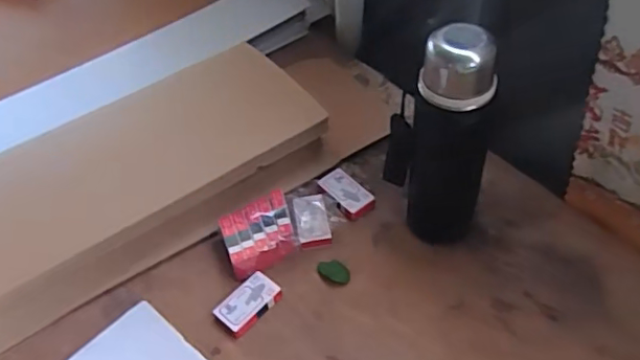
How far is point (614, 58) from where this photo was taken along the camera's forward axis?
1.894ft

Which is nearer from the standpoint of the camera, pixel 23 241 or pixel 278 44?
pixel 23 241

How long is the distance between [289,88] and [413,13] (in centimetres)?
22.5

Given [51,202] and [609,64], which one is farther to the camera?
[51,202]

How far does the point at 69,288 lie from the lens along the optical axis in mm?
635

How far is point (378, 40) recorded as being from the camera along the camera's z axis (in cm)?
89.8

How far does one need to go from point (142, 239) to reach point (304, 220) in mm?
183

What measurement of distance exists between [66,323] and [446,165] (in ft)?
1.56

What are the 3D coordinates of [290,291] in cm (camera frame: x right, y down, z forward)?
(-3.3, 12.2, 65.0)

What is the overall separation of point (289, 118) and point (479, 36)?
10.56 inches

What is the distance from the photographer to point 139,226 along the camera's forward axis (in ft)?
2.16

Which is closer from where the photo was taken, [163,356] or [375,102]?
[163,356]

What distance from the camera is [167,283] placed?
0.67 metres

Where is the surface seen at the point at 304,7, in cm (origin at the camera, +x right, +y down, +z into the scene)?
(-2.4, -27.1, 93.4)

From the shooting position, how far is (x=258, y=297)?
0.64 m

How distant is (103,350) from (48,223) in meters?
0.16

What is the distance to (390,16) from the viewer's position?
2.808ft

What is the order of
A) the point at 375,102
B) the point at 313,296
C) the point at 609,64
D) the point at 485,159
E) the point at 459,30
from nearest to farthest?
the point at 459,30, the point at 609,64, the point at 313,296, the point at 485,159, the point at 375,102

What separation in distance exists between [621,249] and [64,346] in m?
0.62

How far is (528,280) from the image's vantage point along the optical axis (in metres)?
0.65

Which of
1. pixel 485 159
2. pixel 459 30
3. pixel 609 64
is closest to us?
pixel 459 30

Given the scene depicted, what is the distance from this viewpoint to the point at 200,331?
2.063 ft

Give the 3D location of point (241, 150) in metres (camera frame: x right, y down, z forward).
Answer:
(-0.093, -0.035, 0.698)
